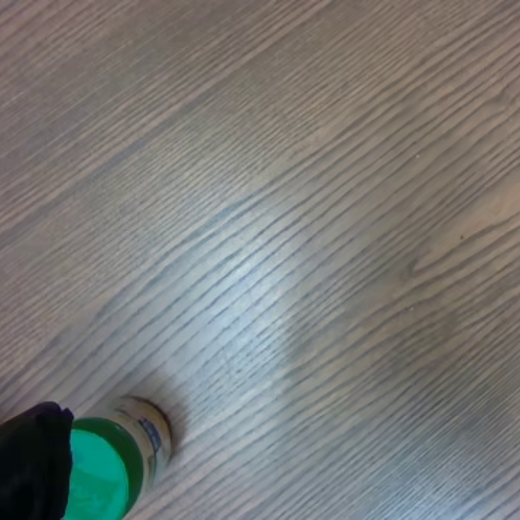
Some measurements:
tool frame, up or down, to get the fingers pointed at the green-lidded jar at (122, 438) You'd move down.
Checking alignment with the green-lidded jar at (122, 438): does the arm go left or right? Hmm, left.
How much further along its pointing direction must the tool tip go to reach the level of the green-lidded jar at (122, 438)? Still 133 millimetres.
